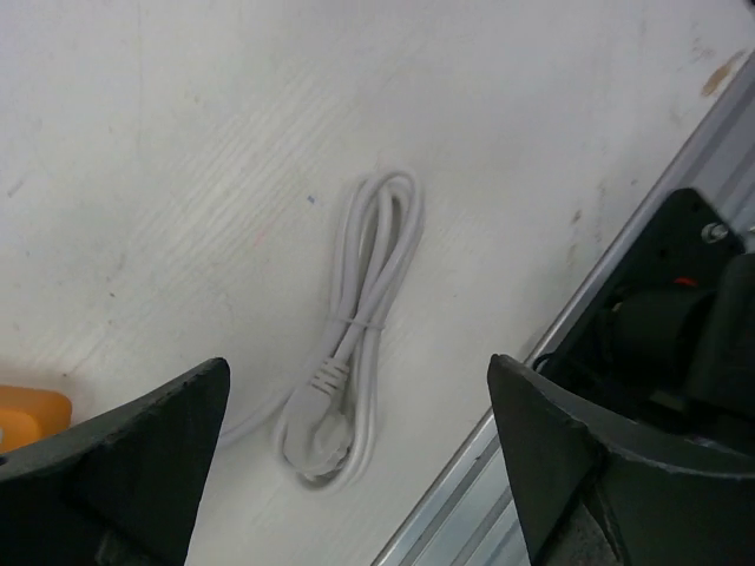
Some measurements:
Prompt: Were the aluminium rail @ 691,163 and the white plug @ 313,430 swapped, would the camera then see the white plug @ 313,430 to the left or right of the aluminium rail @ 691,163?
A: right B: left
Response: A

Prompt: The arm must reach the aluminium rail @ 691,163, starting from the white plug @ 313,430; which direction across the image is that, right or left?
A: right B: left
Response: A

